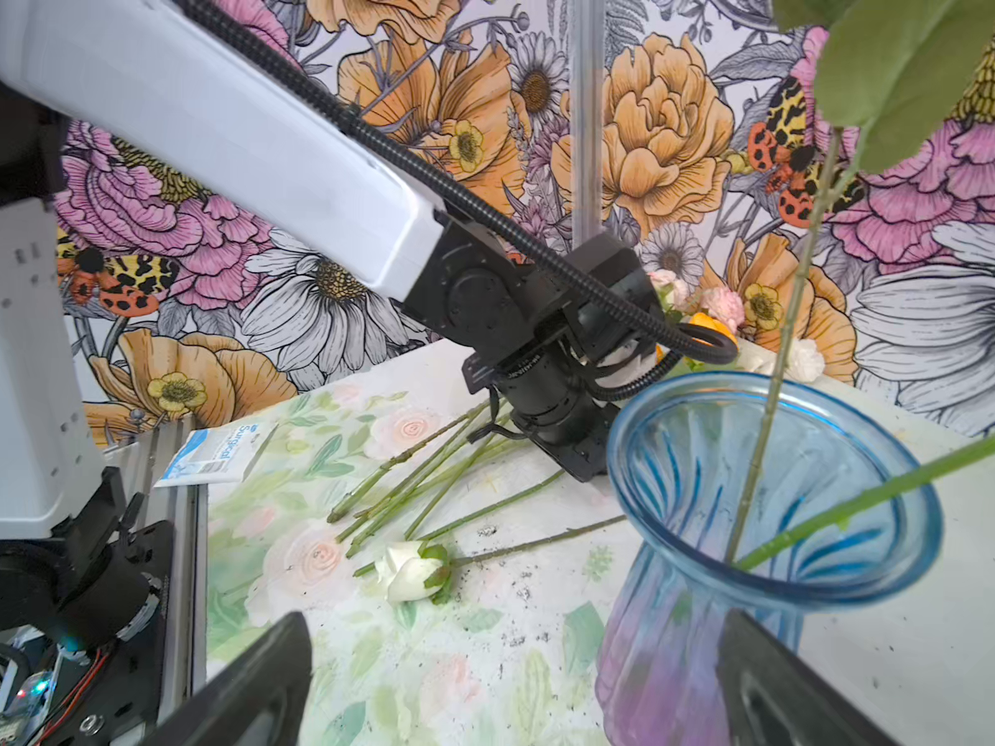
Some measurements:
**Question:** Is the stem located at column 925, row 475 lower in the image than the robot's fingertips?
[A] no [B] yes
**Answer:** A

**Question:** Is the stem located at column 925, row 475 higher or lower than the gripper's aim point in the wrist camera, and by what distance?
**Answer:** up by 0.2 inches

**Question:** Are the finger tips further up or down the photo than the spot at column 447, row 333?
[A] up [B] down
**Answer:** B

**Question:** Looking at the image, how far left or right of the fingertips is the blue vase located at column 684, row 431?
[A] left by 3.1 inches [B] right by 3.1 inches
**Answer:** B

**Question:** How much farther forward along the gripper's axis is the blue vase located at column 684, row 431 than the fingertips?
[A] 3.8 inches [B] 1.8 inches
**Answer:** A

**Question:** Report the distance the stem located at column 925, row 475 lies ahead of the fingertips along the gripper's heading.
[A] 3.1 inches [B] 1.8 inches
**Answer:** B

